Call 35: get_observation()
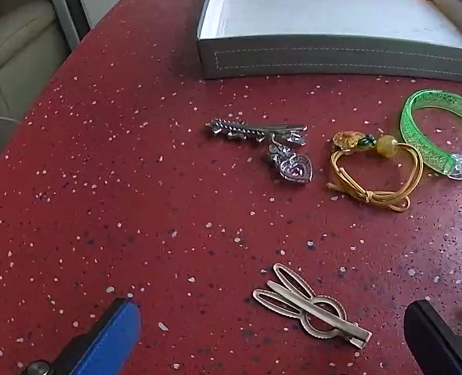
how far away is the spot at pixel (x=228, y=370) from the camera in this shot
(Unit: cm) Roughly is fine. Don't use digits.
thirteen centimetres
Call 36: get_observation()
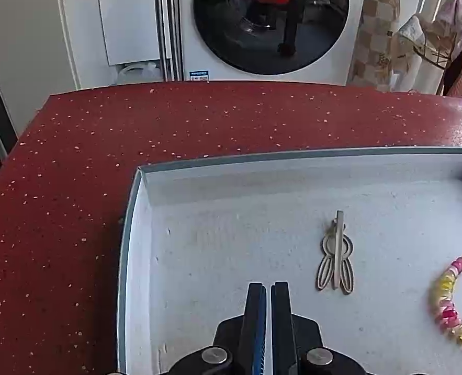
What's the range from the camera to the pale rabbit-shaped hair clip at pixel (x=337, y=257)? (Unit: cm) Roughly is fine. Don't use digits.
nineteen centimetres
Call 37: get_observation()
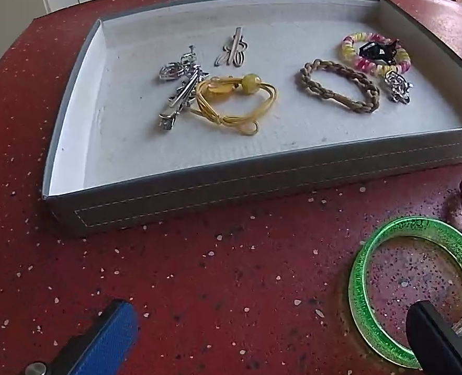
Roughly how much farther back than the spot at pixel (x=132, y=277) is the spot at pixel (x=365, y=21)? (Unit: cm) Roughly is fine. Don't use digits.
fifteen centimetres
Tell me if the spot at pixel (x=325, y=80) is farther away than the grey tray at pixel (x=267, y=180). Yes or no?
yes
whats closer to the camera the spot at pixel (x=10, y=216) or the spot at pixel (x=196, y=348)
the spot at pixel (x=196, y=348)
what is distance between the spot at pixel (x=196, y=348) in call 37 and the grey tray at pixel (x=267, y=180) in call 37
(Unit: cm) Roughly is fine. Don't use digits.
eight centimetres
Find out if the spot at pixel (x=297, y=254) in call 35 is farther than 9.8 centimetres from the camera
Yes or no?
yes
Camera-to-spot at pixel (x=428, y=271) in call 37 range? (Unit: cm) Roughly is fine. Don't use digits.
fourteen centimetres
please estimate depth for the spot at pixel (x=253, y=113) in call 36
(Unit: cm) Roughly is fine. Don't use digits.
thirty-one centimetres
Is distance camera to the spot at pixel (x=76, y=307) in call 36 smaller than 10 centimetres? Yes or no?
no
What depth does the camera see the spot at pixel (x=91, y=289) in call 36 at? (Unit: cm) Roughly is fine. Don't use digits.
eighteen centimetres
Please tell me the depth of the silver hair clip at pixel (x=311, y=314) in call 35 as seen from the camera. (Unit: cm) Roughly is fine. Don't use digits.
fourteen centimetres
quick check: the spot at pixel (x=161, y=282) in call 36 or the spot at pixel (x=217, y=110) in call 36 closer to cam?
the spot at pixel (x=161, y=282) in call 36
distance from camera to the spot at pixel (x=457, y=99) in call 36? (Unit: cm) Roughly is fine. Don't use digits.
thirty-five centimetres
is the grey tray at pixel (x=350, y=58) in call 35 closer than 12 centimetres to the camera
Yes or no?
no
